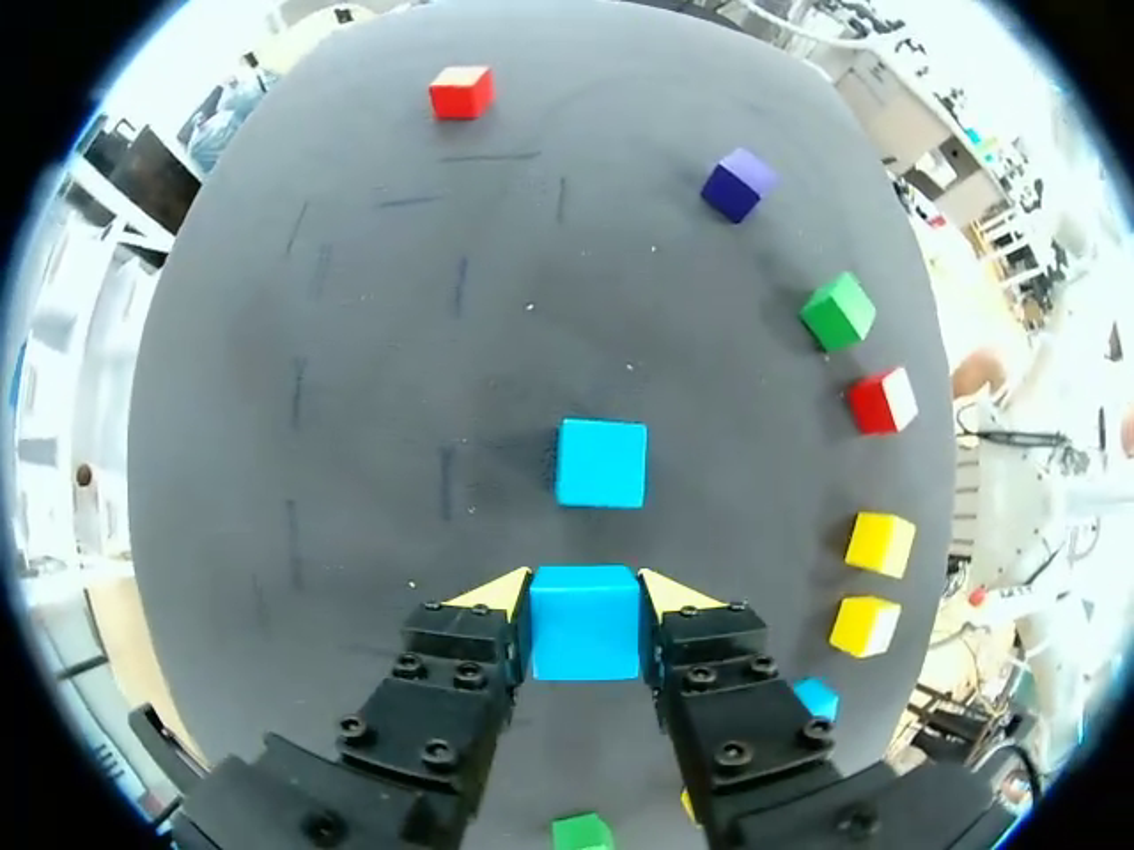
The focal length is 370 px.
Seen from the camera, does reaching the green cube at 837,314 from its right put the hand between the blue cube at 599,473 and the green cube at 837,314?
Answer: no
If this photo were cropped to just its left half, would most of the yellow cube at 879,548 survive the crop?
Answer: no
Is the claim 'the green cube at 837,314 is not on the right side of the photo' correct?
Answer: no
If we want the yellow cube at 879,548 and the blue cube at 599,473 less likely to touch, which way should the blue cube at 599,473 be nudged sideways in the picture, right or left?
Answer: left
